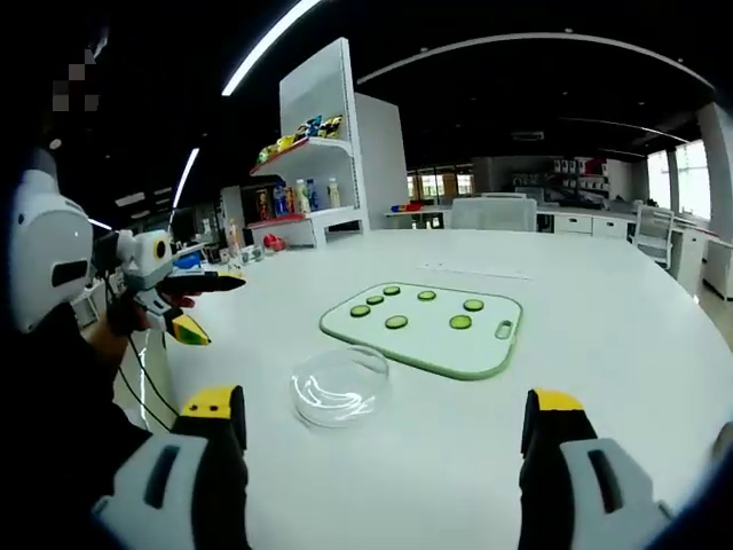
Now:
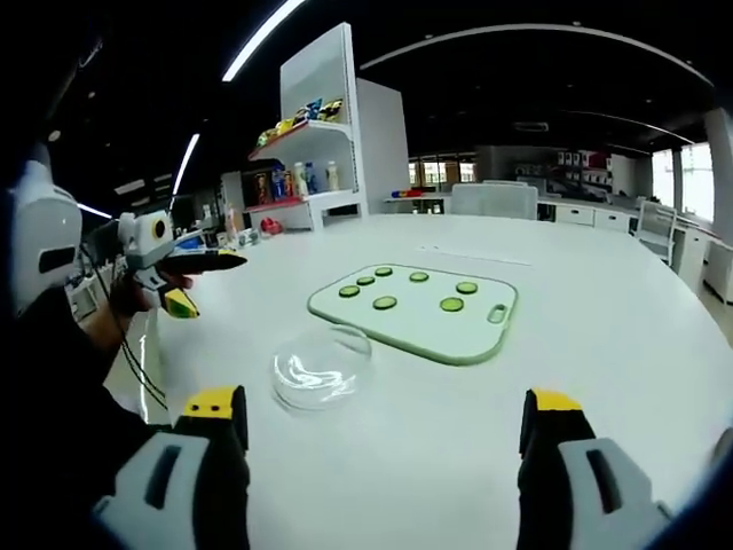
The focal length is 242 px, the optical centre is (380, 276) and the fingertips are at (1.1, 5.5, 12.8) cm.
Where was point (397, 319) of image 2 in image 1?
[410, 337]
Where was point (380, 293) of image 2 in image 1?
[391, 313]
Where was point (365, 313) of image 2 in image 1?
[378, 332]
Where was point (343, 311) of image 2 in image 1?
[356, 330]
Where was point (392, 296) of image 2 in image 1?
[402, 315]
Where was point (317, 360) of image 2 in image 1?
[335, 380]
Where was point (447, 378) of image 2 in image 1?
[457, 394]
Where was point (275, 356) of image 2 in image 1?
[294, 378]
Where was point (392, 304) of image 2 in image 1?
[403, 323]
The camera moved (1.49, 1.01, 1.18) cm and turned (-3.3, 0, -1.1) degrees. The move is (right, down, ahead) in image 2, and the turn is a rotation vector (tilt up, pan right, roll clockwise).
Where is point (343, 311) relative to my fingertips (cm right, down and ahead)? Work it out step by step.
In image 1: (356, 330)
Lens distortion: too large to triangulate
Estimated depth ≈ 32.8 cm
Right of the camera ≈ -5.2 cm
Down from the camera ≈ 4.8 cm
From the fingertips = (right, down, depth) - fingertips = (-5.2, 4.8, 32.8) - (1.1, 5.5, 12.8) = (-6.3, -0.7, 20.0) cm
Between the fingers? no
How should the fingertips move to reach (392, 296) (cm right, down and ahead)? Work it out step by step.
In image 1: (402, 315)
Lens distortion: small
Without the rotation = (402, 315) rotated by (3.3, 0, 1.1) degrees = (401, 301)
Parallax in x = 401 - 392 = 9 px, too small to triangulate
Estimated depth ≈ 35.3 cm
Right of the camera = (x - centre x) * depth / focal length = (392 - 380) * 35.3 / 242 = 1.8 cm
Down from the camera = (y - centre y) * depth / focal length = (296 - 276) * 35.3 / 242 = 2.9 cm
From the fingertips = (right, down, depth) - fingertips = (1.8, 2.9, 35.3) - (1.1, 5.5, 12.8) = (0.7, -2.6, 22.5) cm
Between the fingers? no
